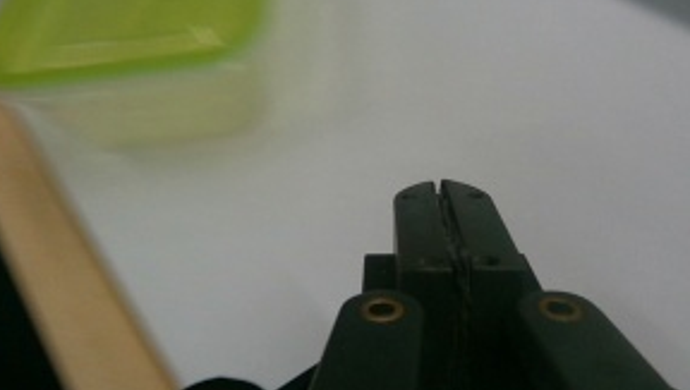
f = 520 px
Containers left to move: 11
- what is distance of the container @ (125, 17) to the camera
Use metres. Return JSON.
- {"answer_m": 0.293}
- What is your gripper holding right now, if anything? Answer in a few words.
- Nothing
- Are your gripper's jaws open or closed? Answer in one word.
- Closed
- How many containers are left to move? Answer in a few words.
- 11 containers
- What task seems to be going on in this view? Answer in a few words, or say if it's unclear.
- Unclear from this view
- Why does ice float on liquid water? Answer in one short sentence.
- Ice floats because it is less dense than liquid water.
